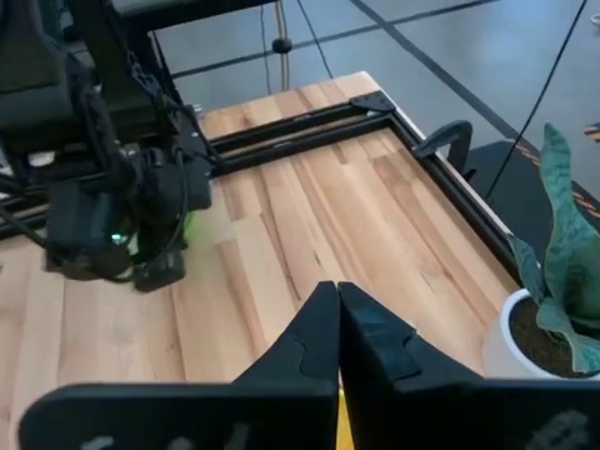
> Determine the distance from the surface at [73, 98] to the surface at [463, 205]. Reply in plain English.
Looks like 0.460m.
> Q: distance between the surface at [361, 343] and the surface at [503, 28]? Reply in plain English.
Estimated: 3.234m.
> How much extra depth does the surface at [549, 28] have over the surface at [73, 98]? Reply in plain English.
Roughly 2.334m farther from the camera.
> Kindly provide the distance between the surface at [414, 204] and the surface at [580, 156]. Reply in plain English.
It's about 1.658m.
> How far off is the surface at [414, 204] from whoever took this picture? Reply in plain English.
It's roughly 0.564m from the lens.
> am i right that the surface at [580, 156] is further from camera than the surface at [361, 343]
yes
